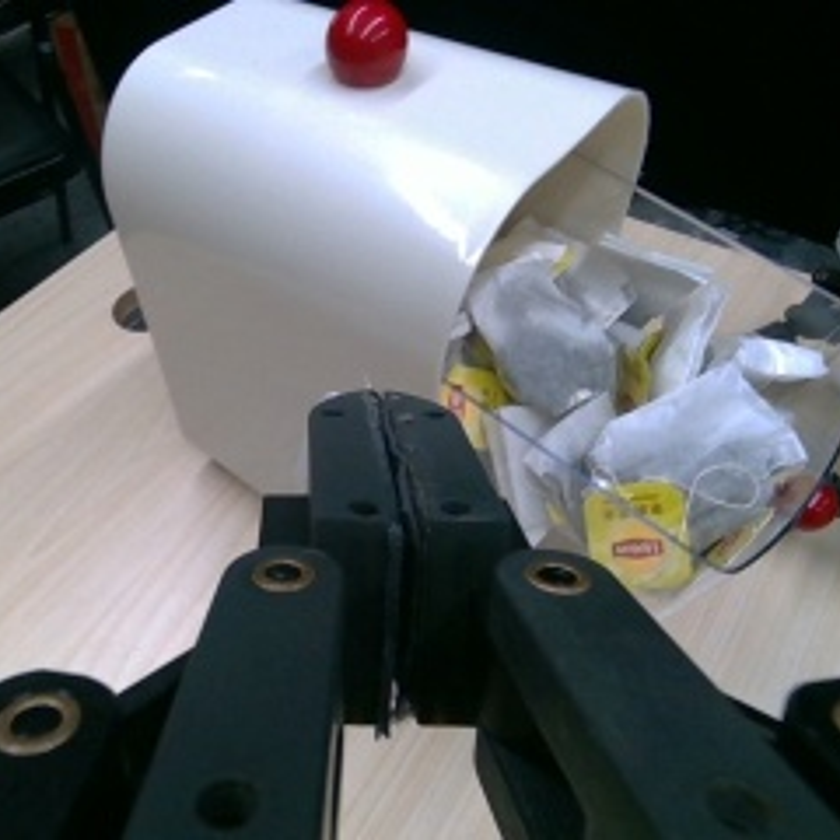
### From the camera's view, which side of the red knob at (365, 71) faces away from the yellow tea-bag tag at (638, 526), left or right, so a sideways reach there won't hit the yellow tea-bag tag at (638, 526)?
Left.

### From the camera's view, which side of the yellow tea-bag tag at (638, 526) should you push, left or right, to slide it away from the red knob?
Left.

